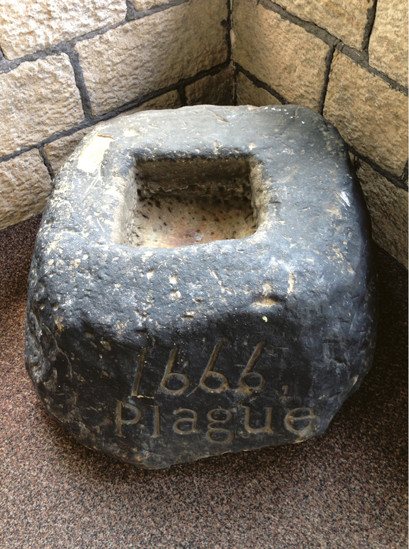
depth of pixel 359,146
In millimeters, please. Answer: 1584 mm.
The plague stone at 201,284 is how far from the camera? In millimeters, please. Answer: 1226 mm.
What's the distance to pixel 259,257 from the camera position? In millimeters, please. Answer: 1244 mm.
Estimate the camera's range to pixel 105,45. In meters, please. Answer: 1.635 m.
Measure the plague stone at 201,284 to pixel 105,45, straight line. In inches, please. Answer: 27.0 in.
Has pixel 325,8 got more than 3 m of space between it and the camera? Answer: No.
